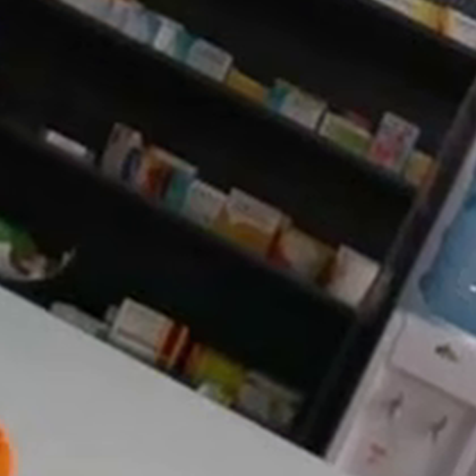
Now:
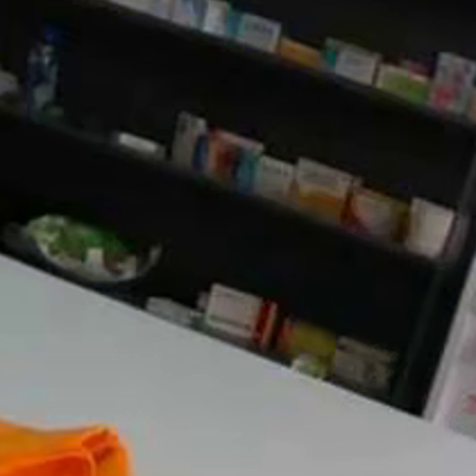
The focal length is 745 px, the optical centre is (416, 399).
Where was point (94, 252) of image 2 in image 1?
[0, 246]
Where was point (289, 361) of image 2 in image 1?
[195, 386]
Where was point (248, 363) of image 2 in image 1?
[154, 382]
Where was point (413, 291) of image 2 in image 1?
[329, 335]
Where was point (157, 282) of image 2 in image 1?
[65, 287]
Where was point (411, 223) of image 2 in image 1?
[336, 269]
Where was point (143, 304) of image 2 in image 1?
[49, 307]
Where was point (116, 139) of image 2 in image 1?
[44, 136]
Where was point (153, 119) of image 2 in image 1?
[86, 123]
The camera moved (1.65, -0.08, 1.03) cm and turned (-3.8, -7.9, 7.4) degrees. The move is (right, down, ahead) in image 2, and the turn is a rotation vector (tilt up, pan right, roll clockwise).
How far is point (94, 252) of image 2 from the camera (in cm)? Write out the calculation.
In image 1: (0, 246)
Lens distortion: small
Corrected for the turn = (0, 246) rotated by (3.8, 7.9, -7.4) degrees = (103, 252)
Shift in x = 103 - 94 = 9 px, too small to triangulate
Depth by eye: about 189.7 cm
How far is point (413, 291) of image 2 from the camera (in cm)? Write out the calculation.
In image 1: (329, 335)
Lens distortion: small
Corrected for the turn = (329, 335) rotated by (3.8, 7.9, -7.4) degrees = (421, 291)
Shift in x = 421 - 413 = 8 px, too small to triangulate
Depth by eye: about 197.3 cm
